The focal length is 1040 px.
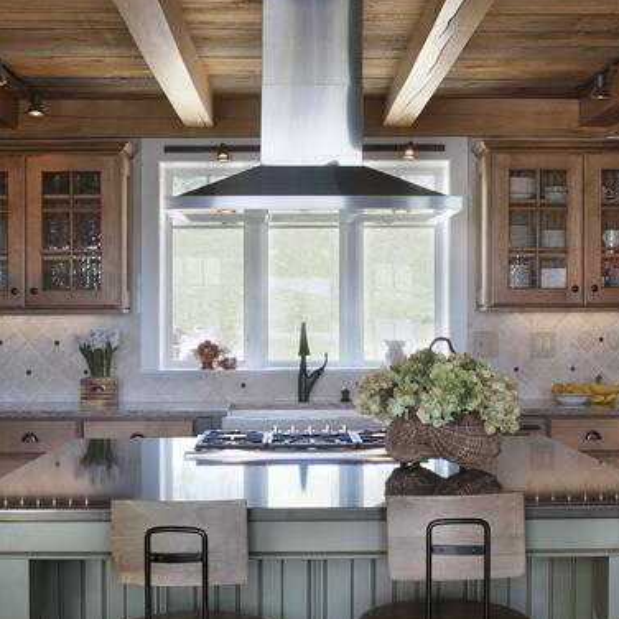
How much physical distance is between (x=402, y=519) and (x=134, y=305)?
11.9 feet

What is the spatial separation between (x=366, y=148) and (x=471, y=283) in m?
0.95

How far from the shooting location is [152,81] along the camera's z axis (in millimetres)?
5335

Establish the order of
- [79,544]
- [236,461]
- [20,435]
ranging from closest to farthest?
[79,544]
[236,461]
[20,435]

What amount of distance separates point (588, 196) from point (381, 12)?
1940 mm

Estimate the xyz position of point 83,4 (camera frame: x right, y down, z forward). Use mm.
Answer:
(-870, -1173, 3998)

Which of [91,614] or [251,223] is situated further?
[251,223]

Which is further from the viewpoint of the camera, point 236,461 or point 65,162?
point 65,162

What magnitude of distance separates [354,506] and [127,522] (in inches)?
21.0

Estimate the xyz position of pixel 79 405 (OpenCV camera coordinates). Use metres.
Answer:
(-1.23, 0.52, 5.58)

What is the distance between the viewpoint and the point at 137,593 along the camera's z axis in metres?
2.90

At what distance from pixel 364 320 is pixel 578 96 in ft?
5.52

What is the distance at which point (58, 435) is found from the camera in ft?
17.0

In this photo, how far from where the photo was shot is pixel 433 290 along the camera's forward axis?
19.5ft

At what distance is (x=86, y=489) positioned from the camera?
107 inches

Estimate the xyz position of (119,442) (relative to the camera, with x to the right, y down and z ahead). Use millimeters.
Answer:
(-677, 472, 3706)

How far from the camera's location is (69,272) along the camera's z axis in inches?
216

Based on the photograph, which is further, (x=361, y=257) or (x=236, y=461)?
(x=361, y=257)

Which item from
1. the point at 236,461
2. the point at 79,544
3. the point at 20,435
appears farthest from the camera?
the point at 20,435

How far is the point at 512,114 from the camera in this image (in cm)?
570

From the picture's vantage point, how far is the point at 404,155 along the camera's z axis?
225 inches

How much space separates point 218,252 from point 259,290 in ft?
1.05

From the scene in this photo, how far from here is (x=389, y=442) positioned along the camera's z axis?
2.86 m
